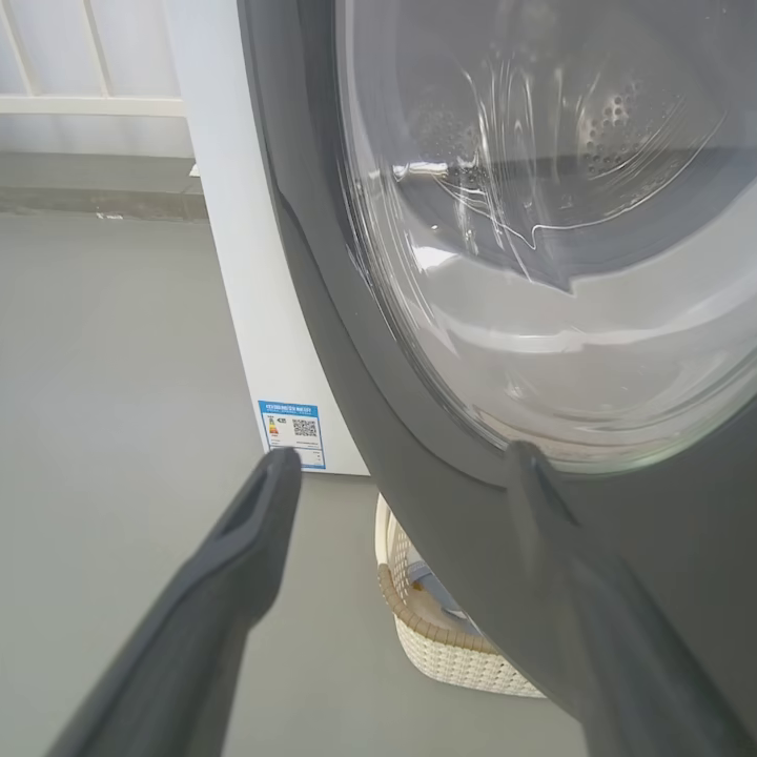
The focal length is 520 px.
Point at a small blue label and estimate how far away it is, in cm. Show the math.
Location: (289, 418)
Opposite edges: (265, 438), (320, 431)
Apparent size = sqrt((320 - 265)^2 + (438 - 431)^2) = 55 px
True size ≈ 6.4 cm
Depth = focal length * true size / apparent size = 520 * 6.4 / 55 = 60.5 cm
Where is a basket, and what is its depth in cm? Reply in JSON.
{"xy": [453, 655], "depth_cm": 38.5}
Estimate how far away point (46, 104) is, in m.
1.105
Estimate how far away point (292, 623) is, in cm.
50.5
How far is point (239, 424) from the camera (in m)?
0.701
